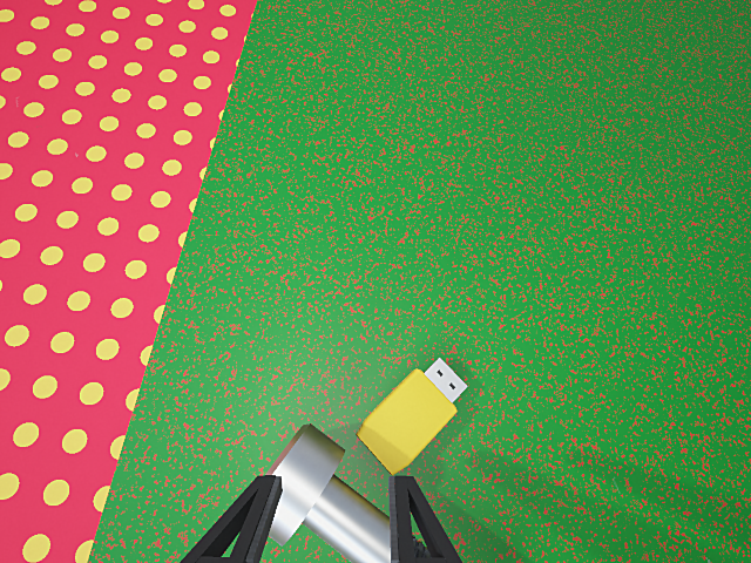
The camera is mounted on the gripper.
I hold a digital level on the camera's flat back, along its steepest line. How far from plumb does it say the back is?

70 degrees.

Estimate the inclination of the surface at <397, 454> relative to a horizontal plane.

4 degrees.

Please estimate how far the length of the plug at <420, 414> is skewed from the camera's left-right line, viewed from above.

44 degrees.

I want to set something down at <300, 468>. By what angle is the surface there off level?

19 degrees.

